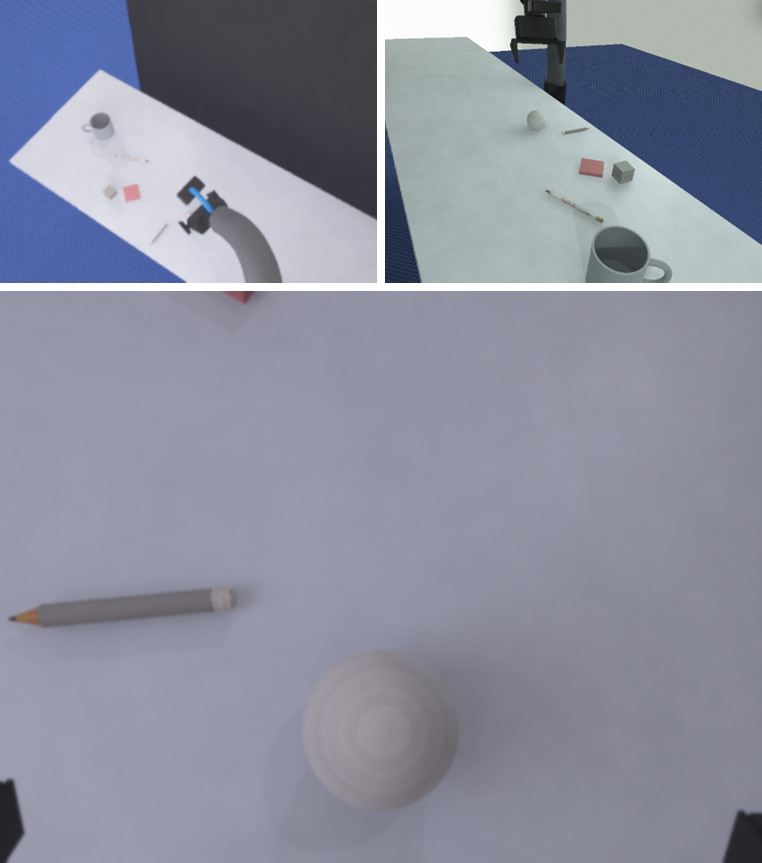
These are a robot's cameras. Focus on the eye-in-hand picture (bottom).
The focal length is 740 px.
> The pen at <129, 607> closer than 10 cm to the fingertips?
No
